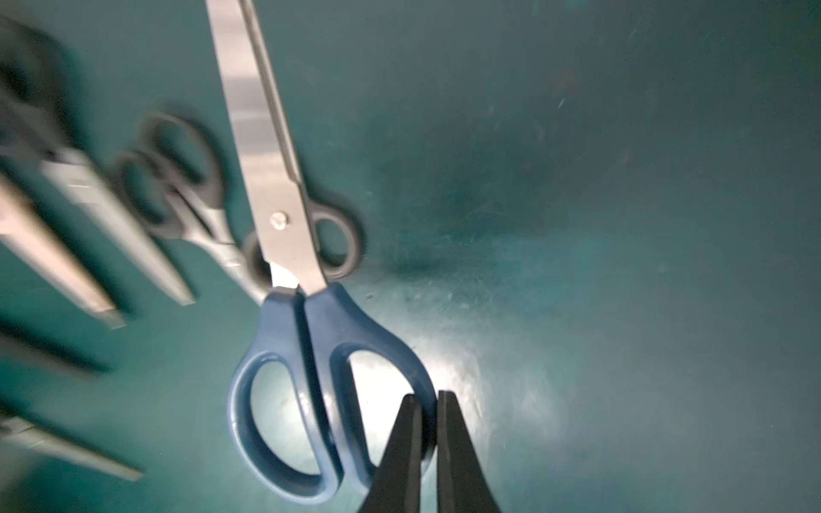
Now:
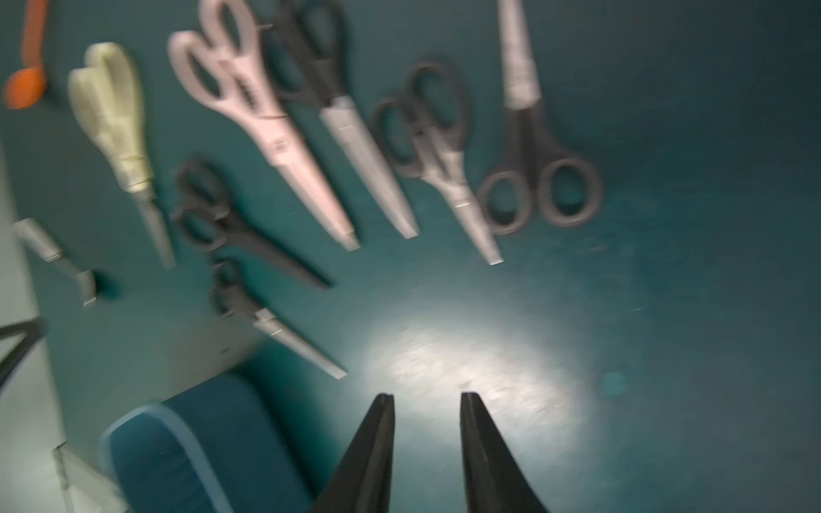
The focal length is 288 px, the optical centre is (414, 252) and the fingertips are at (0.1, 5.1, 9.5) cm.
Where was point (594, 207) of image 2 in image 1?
[355, 259]
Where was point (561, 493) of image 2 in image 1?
out of view
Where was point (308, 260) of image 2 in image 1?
[64, 346]
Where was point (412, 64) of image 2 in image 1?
[149, 116]
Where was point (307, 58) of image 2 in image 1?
[6, 103]
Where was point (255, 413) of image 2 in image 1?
out of view
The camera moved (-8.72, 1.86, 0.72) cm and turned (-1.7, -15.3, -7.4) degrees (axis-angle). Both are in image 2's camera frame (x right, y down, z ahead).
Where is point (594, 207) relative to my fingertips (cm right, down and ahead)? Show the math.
Match in image 1: (355, 259)
Lens distortion: small
Without the rotation = (355, 259) rotated by (1.7, 15.3, 7.4) degrees = (433, 248)
Disparity in x = 433 − 594 = -161 px
Pixels from centre = 433 − 414 = 19 px
Depth = (focal length × move right − pixels from centre × move ahead) / disparity = (288 × (-8.72) − 19 × 0.72) / (-161) = (-2511.36 − 13.68) / (-161) = -2525.04 / (-161) = 15.7 cm
Right of the camera ≈ 9.8 cm
Down from the camera ≈ -2.2 cm
Offset = (right, down, depth) − fingertips = (9.8, -2.2, 15.7) − (0.1, 5.1, 9.5) = (9.7, -7.3, 6.2) cm
Would closing now pinch that exact spot? no
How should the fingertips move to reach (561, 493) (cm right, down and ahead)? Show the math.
Match in image 1: out of view, so can't triangulate
Estimated depth ≈ 19.0 cm
Right of the camera ≈ 9.7 cm
Down from the camera ≈ 14.9 cm
Offset = (right, down, depth) − fingertips = (9.7, 14.9, 19.0) − (0.1, 5.1, 9.5) = (9.6, 9.8, 9.5) cm
Would closing now pinch that exact spot? no
